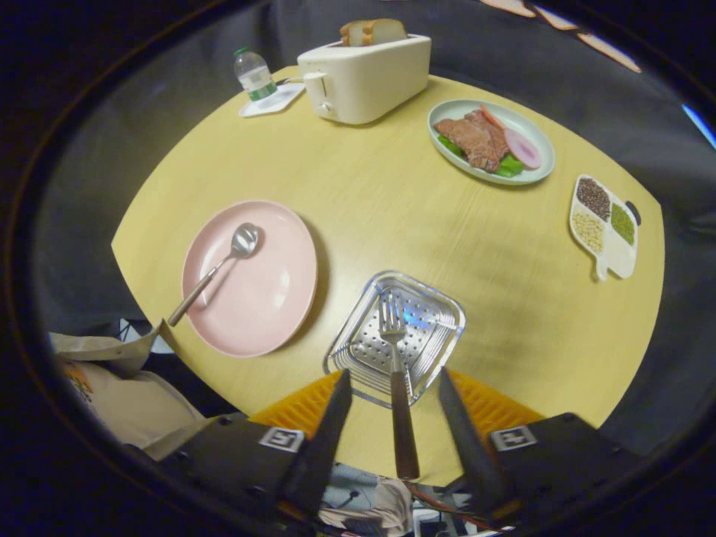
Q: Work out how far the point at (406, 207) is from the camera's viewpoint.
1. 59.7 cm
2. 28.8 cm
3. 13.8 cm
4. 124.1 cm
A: 2.
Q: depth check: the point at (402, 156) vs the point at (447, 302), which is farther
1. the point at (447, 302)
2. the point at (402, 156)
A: 2.
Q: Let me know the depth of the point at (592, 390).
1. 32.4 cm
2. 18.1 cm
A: 2.
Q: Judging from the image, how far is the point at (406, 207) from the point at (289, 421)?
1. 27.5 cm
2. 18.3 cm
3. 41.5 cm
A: 1.
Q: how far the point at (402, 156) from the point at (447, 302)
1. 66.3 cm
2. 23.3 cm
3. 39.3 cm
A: 2.
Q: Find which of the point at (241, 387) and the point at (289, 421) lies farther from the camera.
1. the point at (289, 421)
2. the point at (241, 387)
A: 2.
